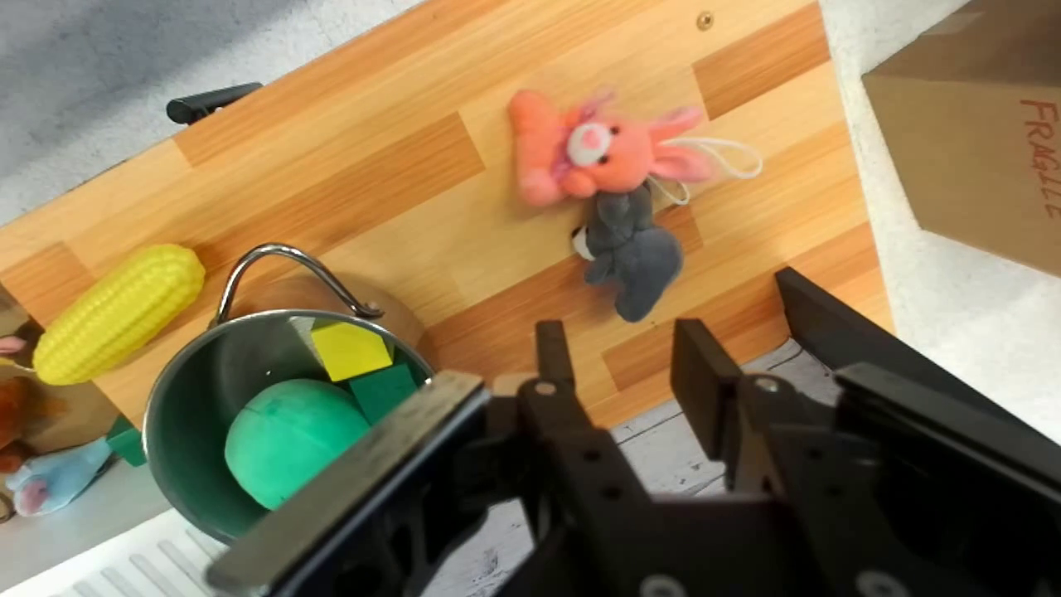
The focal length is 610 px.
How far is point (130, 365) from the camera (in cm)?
30.6
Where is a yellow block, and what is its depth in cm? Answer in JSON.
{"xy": [351, 347], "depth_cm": 28.8}
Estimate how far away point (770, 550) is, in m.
0.09
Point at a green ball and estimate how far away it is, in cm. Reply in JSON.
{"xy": [300, 424], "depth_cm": 27.3}
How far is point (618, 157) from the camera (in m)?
0.29
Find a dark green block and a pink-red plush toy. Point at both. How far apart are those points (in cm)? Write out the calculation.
Dark green block: pixel (385, 386), depth ≈ 29.5 cm
Pink-red plush toy: pixel (587, 152), depth ≈ 28.2 cm
Difference across the image ≈ 14.7 cm
Depth difference = 29.5 - 28.2 = 1.3 cm
Distance = √(difference across the image² + depth difference²) = √(14.7² + 1.3²) = 14.8 cm
